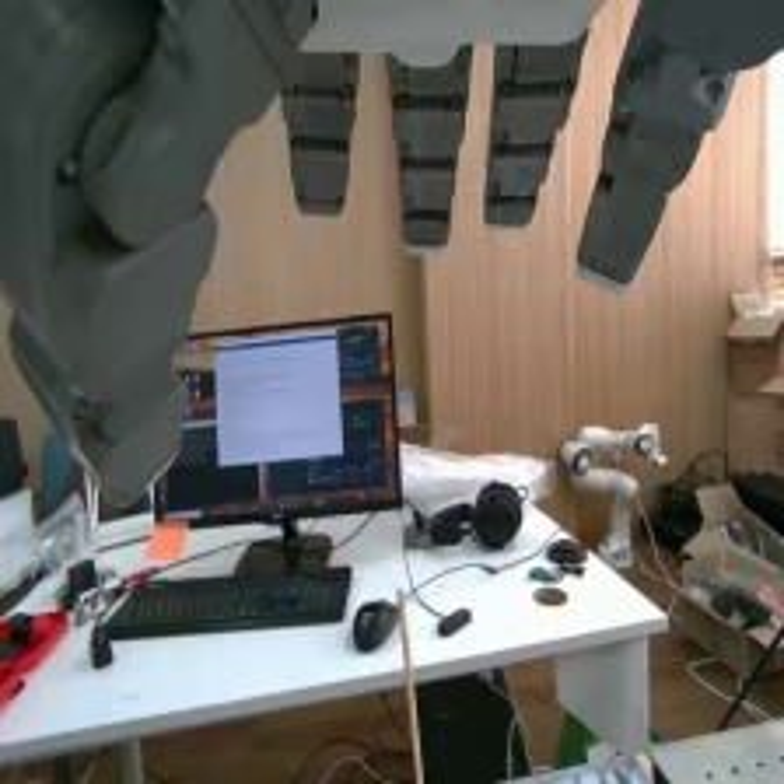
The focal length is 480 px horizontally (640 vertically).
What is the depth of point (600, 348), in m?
2.822
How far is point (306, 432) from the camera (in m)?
1.043
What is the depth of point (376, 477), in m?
1.035
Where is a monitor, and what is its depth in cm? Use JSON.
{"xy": [285, 425], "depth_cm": 104.5}
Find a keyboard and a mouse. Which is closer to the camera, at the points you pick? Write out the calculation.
Keyboard: at (162, 607), depth: about 89.1 cm
Mouse: at (372, 624), depth: about 75.5 cm
Compare the depths: 75.5 < 89.1
Answer: mouse
